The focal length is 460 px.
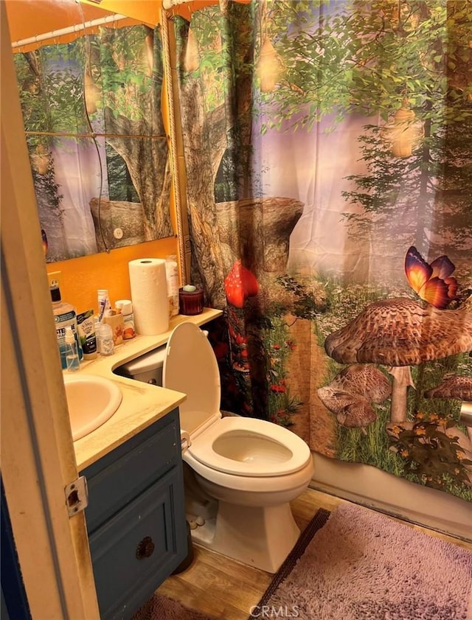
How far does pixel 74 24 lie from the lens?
5.01 ft

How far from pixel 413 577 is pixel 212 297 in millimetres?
1344

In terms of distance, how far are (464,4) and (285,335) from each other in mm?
1280

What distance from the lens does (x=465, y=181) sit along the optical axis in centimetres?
153

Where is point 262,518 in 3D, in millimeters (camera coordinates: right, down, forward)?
(100, 773, 1717)

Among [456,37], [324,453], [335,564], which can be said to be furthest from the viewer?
[324,453]

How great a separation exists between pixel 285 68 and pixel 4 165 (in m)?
1.45

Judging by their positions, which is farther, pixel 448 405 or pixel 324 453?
pixel 324 453

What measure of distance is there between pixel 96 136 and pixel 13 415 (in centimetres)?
134

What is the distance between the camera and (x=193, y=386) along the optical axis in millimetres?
1804

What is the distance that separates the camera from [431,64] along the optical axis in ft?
4.87

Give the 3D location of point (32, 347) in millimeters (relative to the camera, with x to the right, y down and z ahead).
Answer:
(-254, 47, 579)

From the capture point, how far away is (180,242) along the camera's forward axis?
2.10 m

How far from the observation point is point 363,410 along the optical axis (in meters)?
1.91

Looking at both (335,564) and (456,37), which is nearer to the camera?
(456,37)

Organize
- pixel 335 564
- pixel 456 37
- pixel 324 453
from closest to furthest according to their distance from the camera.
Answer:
pixel 456 37 → pixel 335 564 → pixel 324 453

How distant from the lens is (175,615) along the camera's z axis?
1.55 meters

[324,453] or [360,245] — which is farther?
[324,453]

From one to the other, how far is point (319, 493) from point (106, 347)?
1210mm

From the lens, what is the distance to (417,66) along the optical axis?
4.96 feet

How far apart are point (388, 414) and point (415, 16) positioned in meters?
1.41

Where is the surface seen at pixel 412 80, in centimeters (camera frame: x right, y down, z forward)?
(58, -76, 153)

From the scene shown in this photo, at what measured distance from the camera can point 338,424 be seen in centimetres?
199
